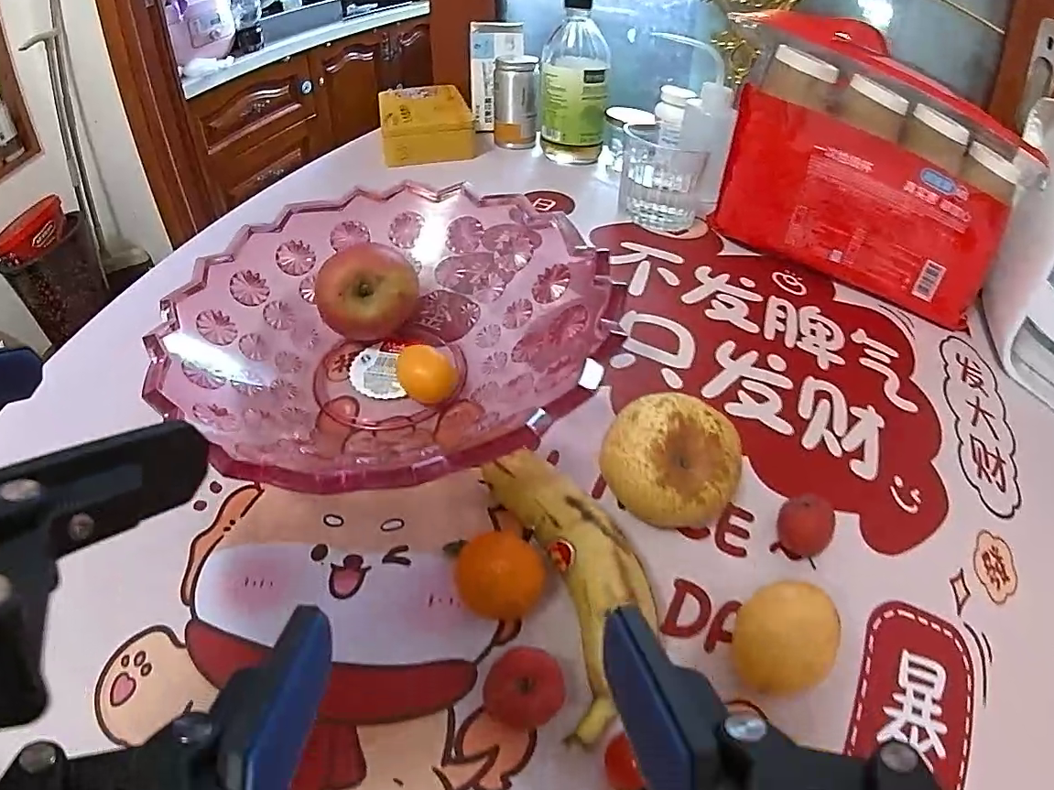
Q1. Would pushing the red apple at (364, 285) to the left, as seen from the camera, move it toward the rough yellow fruit at (670, 458)?
A1. no

Q2. After the wrist spins the camera half a turn around its viewing axis, where would the small orange fruit at (497, 569) be relative to the rough yellow fruit at (670, 458): right or left?
A2. right

